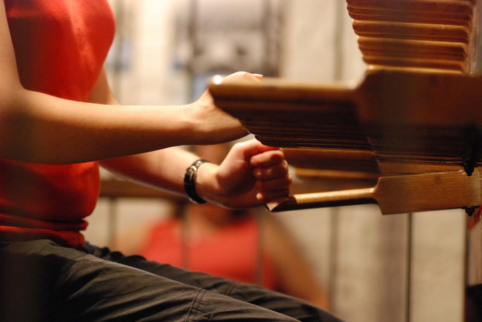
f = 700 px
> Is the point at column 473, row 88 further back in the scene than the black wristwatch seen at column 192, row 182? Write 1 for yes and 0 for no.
0
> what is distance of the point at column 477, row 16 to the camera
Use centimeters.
Approximately 70.5 centimeters
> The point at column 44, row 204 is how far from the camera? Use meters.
Approximately 0.845 meters
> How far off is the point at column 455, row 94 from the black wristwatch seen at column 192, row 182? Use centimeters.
Approximately 43.9 centimeters
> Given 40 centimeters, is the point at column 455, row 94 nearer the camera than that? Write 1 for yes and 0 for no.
0
